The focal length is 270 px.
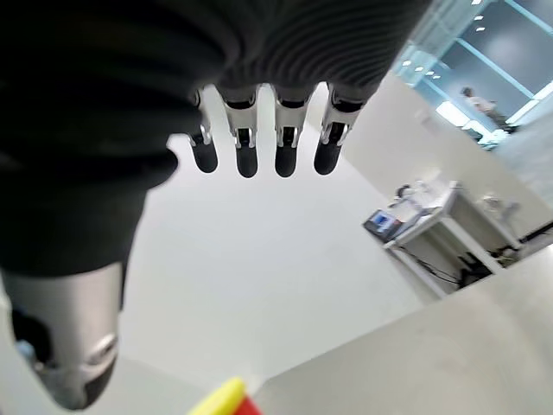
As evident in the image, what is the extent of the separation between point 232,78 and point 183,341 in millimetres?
875

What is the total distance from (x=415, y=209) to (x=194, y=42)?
5.623ft

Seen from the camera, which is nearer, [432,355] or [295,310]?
[432,355]

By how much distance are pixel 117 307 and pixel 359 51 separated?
0.299 ft

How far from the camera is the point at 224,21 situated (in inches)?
2.05

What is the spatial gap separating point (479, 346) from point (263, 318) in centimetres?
77.3

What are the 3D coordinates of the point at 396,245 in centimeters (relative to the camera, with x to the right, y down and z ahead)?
(69.6, 13.3, 143.5)

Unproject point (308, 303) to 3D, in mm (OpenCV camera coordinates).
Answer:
(179, 335, 1098)

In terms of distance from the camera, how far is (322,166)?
185 mm

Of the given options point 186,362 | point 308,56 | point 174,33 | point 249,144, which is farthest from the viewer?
point 186,362

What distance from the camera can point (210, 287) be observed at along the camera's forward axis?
37.28 inches

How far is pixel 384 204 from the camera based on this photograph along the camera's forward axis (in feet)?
5.55

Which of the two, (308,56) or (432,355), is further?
(432,355)

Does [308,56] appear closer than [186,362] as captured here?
Yes

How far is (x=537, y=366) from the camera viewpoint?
0.20 m

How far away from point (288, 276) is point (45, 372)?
108.4 cm

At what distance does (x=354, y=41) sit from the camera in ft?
0.23

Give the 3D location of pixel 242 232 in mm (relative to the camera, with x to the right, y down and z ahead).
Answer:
(-88, 48, 1130)

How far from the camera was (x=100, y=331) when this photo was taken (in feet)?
0.22

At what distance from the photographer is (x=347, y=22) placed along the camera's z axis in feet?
0.21

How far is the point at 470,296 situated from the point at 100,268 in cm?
42.7

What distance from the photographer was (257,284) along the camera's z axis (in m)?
1.04

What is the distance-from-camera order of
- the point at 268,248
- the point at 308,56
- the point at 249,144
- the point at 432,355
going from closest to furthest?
the point at 308,56
the point at 249,144
the point at 432,355
the point at 268,248
